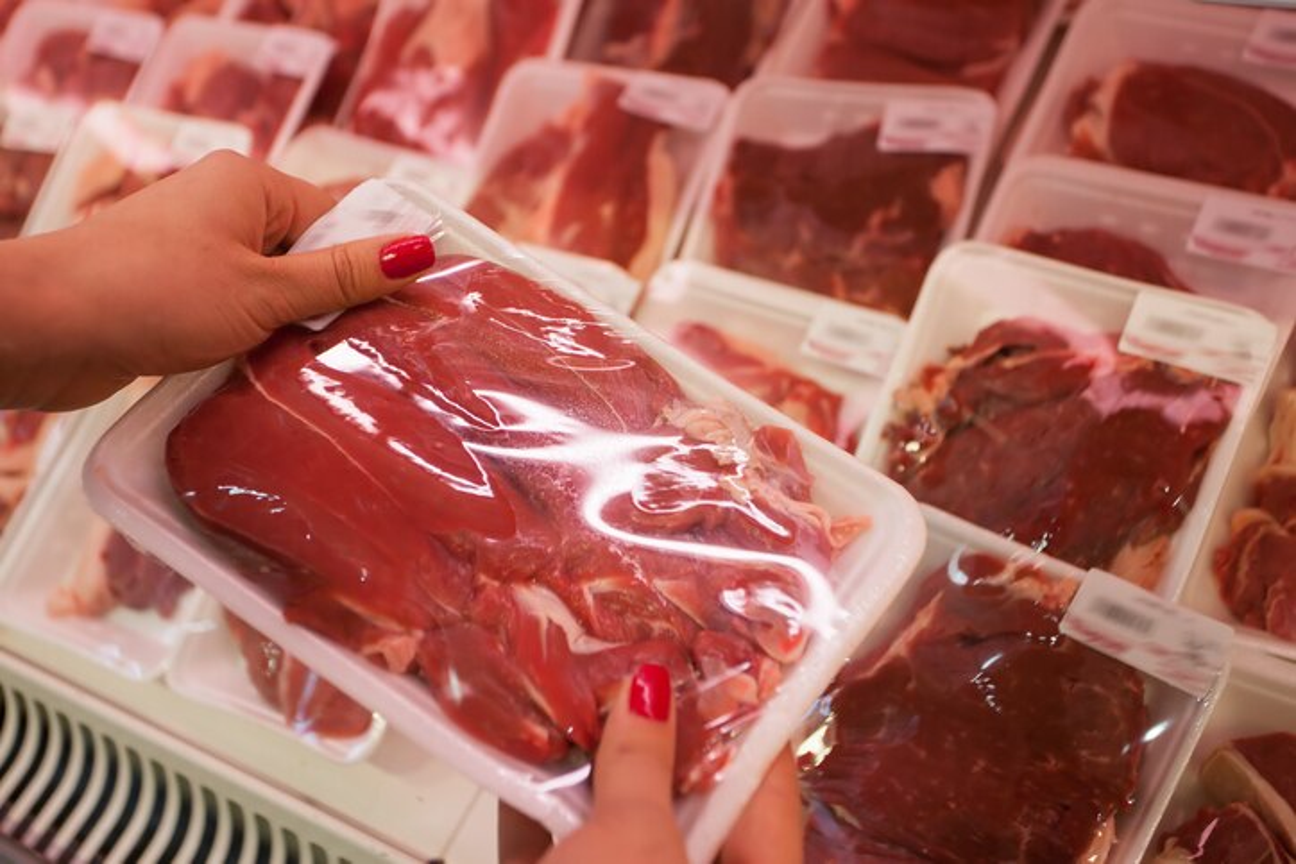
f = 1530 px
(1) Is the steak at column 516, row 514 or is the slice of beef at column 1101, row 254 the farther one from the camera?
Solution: slice of beef
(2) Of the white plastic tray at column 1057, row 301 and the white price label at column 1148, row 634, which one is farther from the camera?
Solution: white plastic tray
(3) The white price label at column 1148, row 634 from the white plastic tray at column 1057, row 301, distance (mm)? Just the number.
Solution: 165
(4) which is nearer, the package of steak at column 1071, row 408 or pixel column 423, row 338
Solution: pixel column 423, row 338
